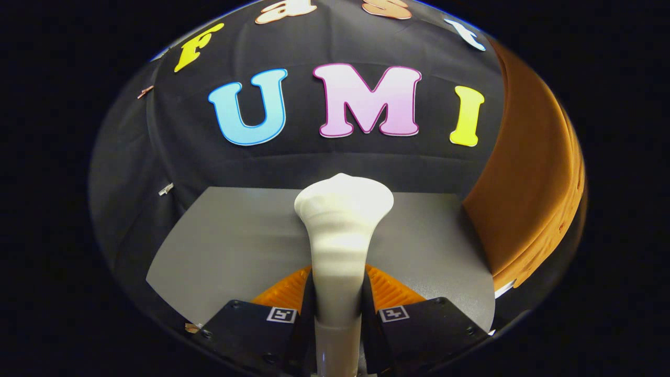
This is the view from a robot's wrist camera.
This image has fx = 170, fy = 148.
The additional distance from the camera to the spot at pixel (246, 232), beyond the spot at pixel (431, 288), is 8.8 cm.
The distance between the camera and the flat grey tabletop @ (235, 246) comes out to 21.2 cm.
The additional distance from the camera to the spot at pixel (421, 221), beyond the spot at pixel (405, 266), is 4.8 cm.
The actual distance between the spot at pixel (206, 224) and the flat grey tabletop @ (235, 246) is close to 9.7 cm.
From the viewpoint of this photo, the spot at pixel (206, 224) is 24.1 cm away.
